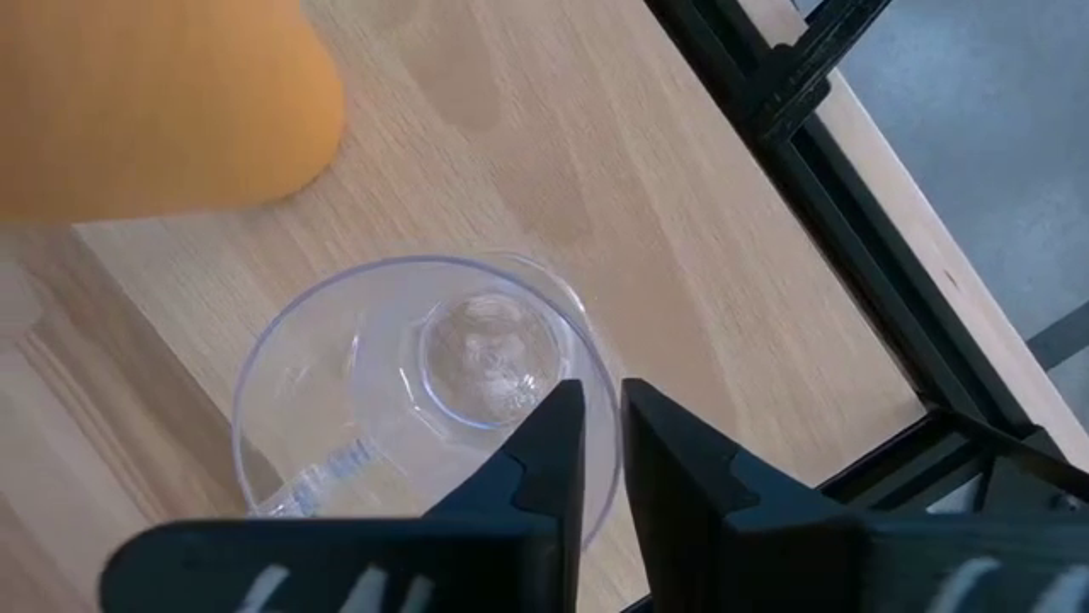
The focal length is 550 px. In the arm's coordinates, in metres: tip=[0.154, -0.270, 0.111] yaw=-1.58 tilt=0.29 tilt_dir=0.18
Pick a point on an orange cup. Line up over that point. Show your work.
Orange cup: at (108, 108)
Spot straight below the gripper: (597, 348)
Error right in the picture ≈ -0.077 m
Error up in the picture ≈ 0.050 m
Picture right, in the arm's axes = (cos(yaw), sin(yaw)) = (cos(-1.58), sin(-1.58)) = (-0.009, -1.000)
Picture up, in the arm's axes = (-sin(yaw), cos(yaw)) = (1.000, -0.009)
Move = error right * picture right + error up * picture up = -0.077 * (-0.009, -1.000) + 0.050 * (1.000, -0.009) = (0.051, 0.077) m
New position = tip + move = (0.154, -0.270) + (0.051, 0.077) = (0.205, -0.193) m
Length of the move = sqrt(0.051^2 + 0.077^2) = 0.092 m
Already lined up (within 0.02 m)? 0.092 >= 0.02, so no
